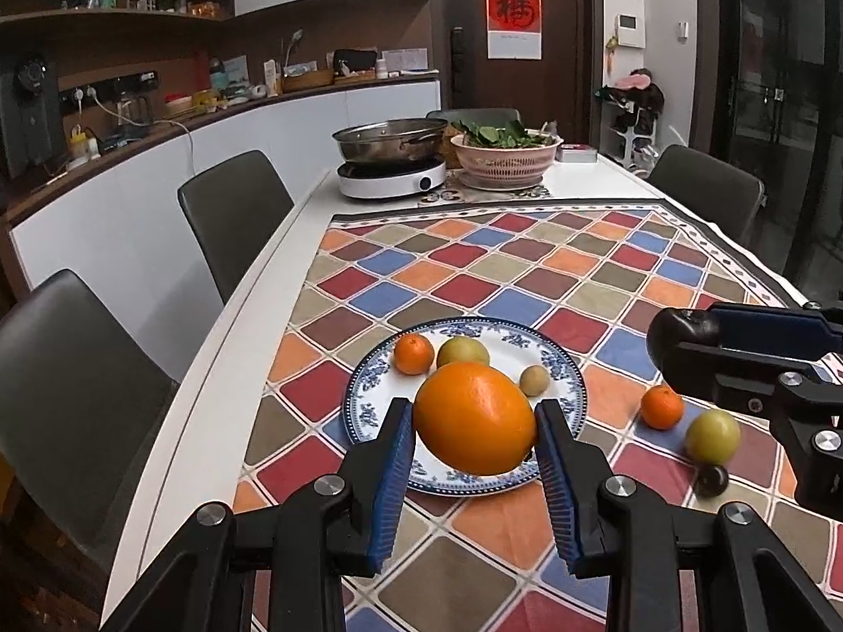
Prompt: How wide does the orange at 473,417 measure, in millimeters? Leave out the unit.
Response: 37

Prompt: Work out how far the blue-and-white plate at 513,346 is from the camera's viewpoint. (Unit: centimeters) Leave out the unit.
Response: 41.6

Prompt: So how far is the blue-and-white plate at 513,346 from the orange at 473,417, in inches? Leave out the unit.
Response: 12.3

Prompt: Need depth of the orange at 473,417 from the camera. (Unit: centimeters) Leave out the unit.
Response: 10.7

